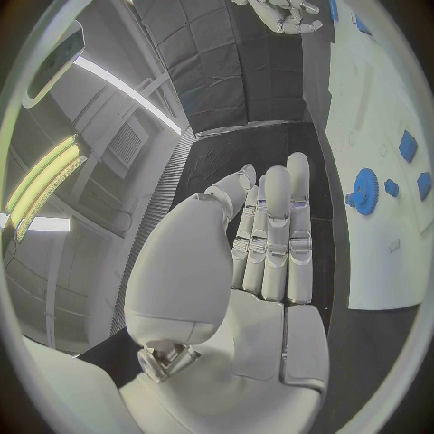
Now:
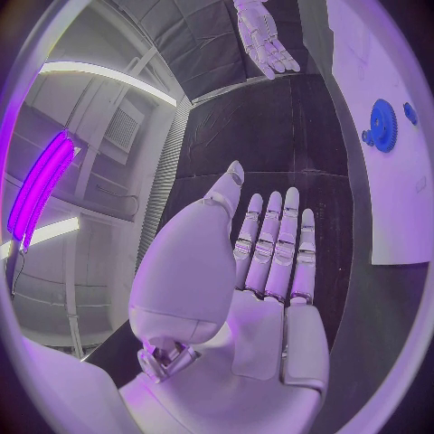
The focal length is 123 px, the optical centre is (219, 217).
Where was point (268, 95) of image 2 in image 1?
[266, 140]
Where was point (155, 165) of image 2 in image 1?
[152, 187]
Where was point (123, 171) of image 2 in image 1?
[121, 185]
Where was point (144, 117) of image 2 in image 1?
[148, 137]
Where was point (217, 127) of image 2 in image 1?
[216, 164]
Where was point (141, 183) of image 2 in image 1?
[137, 202]
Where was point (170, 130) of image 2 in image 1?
[172, 157]
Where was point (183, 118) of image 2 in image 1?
[186, 148]
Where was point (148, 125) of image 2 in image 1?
[151, 146]
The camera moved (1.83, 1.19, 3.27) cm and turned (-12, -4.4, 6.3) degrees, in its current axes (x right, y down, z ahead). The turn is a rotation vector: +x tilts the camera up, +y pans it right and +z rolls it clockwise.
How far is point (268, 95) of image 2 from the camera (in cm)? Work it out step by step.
Same point in image 1: (266, 140)
Lens distortion: too large to triangulate
Depth by eye ≈ 76.4 cm
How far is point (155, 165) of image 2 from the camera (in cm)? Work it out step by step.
Same point in image 1: (152, 187)
Lens distortion: too large to triangulate
Depth by eye ≈ 141.6 cm
